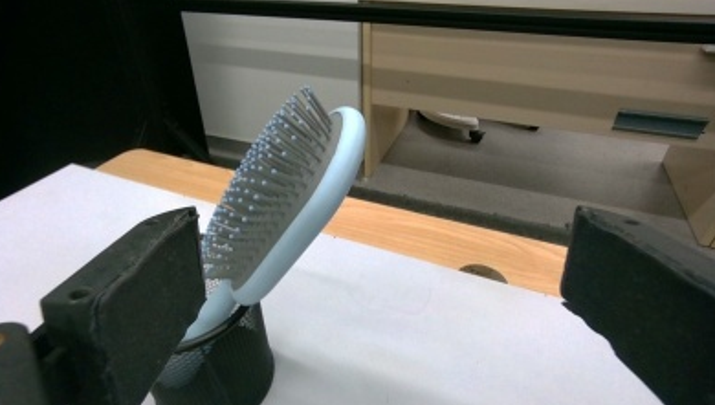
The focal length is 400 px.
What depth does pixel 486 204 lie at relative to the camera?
4.941 ft

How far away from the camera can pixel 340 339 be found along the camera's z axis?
0.310 m

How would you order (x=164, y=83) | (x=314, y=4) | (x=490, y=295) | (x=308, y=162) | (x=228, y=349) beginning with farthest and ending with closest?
(x=164, y=83) > (x=314, y=4) > (x=490, y=295) > (x=228, y=349) > (x=308, y=162)

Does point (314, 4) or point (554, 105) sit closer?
point (314, 4)

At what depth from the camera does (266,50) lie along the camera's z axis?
144.7 cm

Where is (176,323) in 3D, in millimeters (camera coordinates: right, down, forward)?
(-37, 25, 80)

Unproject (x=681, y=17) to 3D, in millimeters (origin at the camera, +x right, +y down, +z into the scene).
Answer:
(776, -445, 970)

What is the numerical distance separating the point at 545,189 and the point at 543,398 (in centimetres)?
144.9

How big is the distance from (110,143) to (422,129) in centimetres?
137.2

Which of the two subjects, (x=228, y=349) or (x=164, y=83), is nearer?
(x=228, y=349)

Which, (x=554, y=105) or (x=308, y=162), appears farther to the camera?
(x=554, y=105)

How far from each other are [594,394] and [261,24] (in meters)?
1.455

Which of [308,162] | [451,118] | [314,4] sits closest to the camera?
[308,162]

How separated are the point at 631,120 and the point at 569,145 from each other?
702 mm

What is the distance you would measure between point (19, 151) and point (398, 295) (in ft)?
4.357

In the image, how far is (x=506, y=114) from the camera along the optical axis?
1.314 metres

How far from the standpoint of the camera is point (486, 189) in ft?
5.177

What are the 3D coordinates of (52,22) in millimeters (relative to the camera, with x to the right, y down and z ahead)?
(-896, -528, 1127)

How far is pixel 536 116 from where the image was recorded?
1.281 m

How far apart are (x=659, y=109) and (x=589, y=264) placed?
1.345 metres

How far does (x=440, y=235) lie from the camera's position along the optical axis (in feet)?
1.451

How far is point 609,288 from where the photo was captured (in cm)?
8.2

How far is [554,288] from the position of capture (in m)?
0.379
